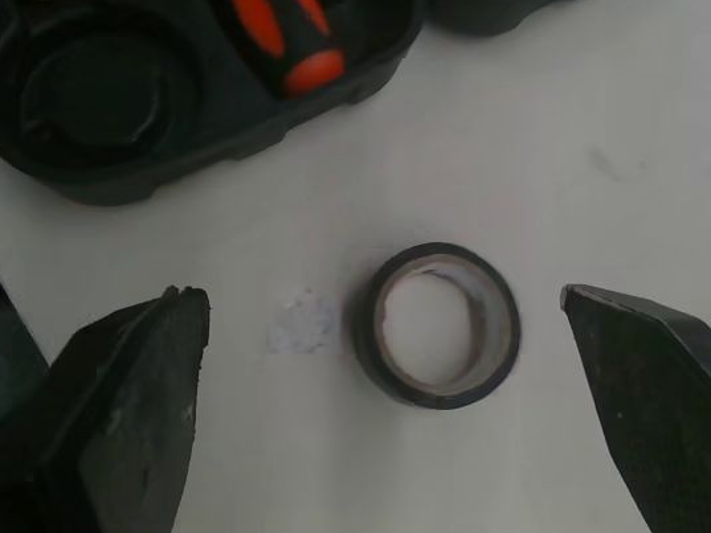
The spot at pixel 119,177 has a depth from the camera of 14 centimetres.
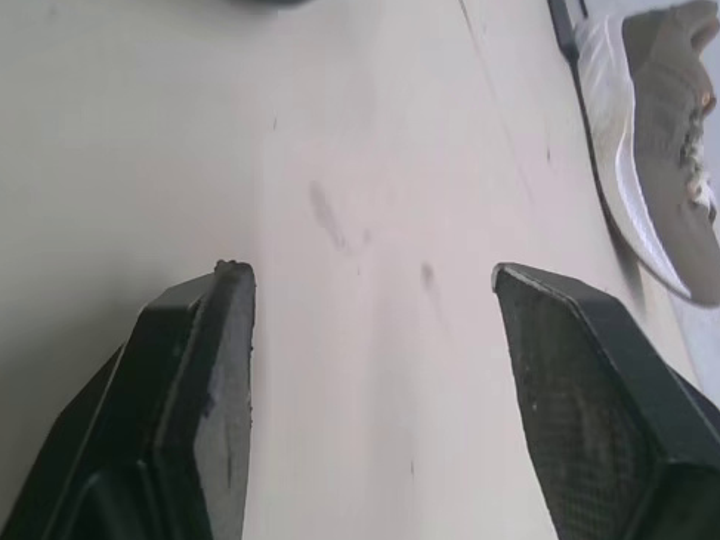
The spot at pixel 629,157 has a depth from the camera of 46 centimetres.
